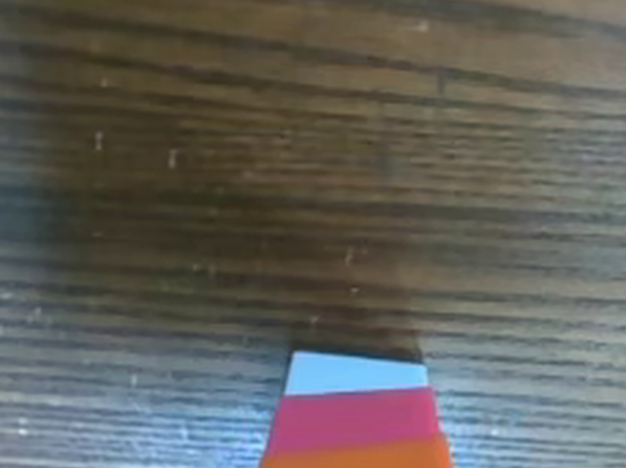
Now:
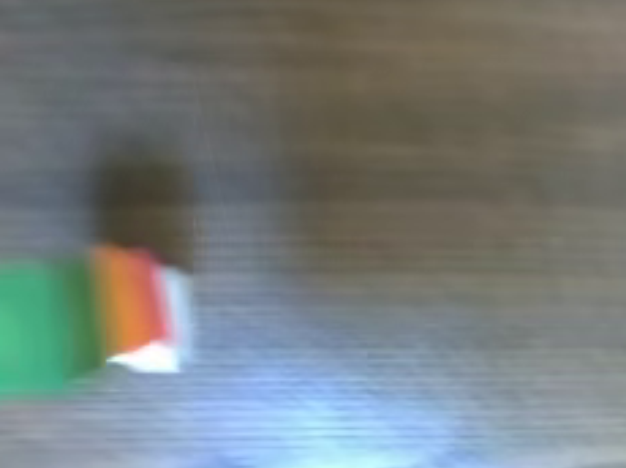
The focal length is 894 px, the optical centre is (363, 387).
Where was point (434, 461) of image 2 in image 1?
out of view
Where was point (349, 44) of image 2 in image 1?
out of view
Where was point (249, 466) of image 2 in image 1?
out of view
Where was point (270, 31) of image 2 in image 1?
out of view
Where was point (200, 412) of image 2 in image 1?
out of view
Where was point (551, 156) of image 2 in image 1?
out of view
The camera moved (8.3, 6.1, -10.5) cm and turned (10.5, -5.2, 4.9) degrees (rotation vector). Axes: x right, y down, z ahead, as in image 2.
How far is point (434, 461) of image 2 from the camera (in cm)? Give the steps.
Match in image 1: out of view, so can't triangulate
Depth ≈ 28.2 cm
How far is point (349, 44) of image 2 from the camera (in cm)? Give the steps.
Match in image 1: out of view, so can't triangulate
Depth ≈ 26.0 cm
